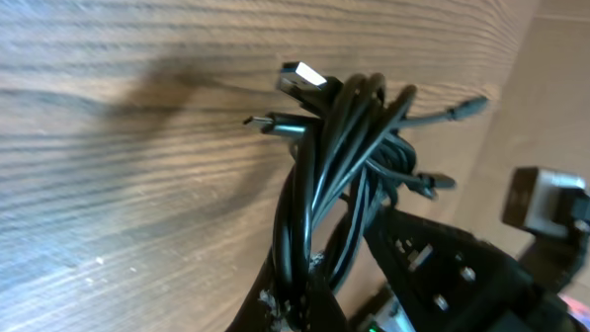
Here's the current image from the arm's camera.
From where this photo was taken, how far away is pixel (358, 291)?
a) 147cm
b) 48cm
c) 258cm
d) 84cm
b) 48cm
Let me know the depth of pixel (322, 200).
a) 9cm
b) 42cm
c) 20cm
a) 9cm
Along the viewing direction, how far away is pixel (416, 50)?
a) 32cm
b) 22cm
a) 32cm
